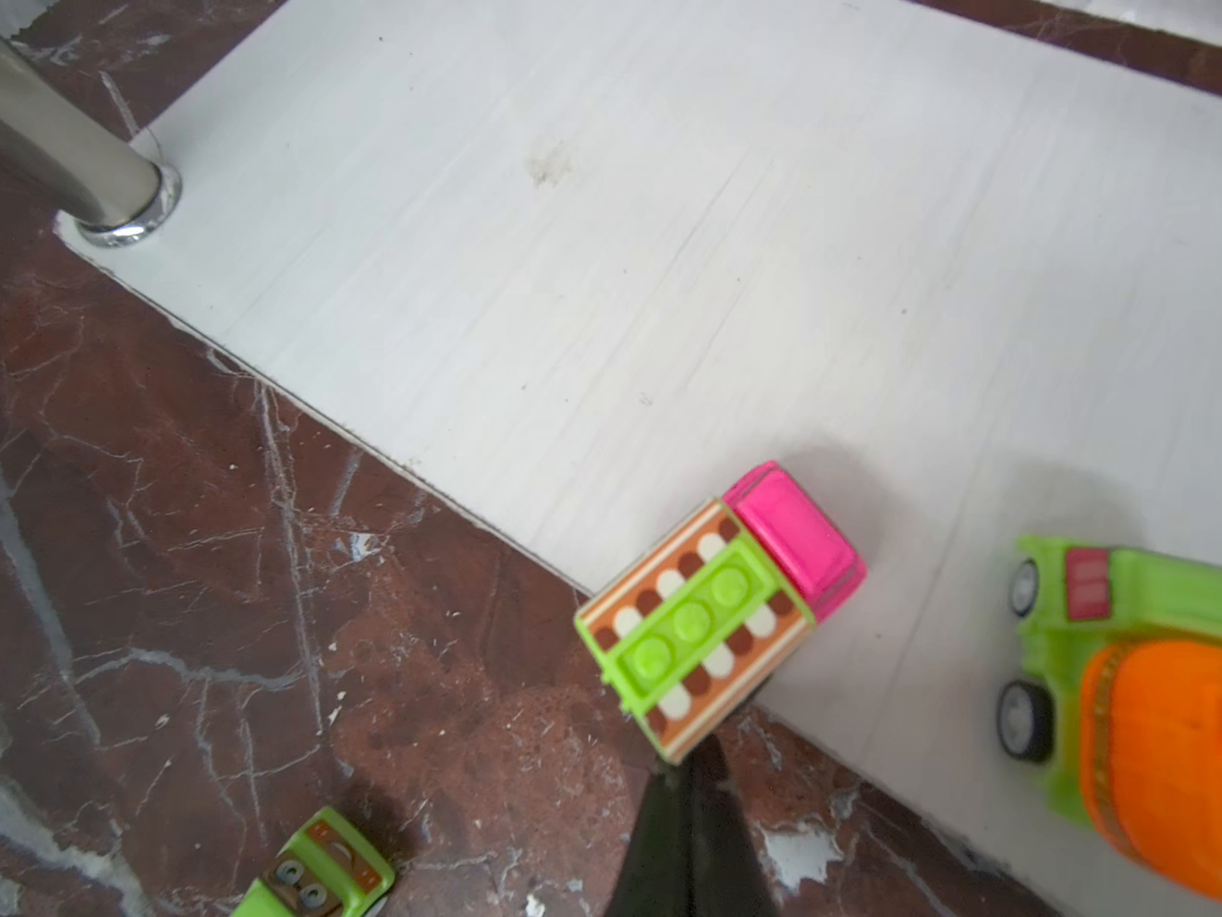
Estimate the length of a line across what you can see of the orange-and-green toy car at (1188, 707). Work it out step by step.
Physical span ≈ 4.3 cm
Opposite edges: (1158, 871), (1215, 567)
Span in the image = √((1215 − 1158)² + (871 − 567)²) = 309 px
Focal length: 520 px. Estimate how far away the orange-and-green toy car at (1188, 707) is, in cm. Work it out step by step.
Depth = focal length × physical span / span in the image = 520 × 4.3 / 309 = 7.2 cm
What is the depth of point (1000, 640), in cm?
10.5
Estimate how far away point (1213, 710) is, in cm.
6.8
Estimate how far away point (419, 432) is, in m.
0.13
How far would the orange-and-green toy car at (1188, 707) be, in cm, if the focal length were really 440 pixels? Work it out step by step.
Depth = focal length × physical span / span in the image = 440 × 4.3 / 309 = 6.1 cm
